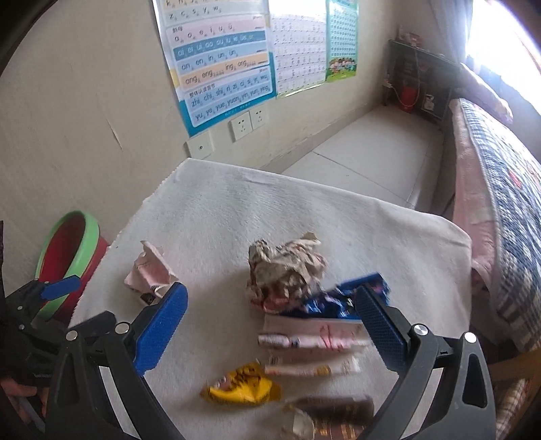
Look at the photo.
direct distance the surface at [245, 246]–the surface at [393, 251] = 188 mm
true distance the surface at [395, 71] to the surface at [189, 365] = 2411 mm
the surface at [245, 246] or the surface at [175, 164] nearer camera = the surface at [245, 246]
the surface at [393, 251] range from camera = 231 mm
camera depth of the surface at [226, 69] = 490 mm
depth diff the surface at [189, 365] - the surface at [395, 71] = -1147 mm
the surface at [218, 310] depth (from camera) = 210 mm
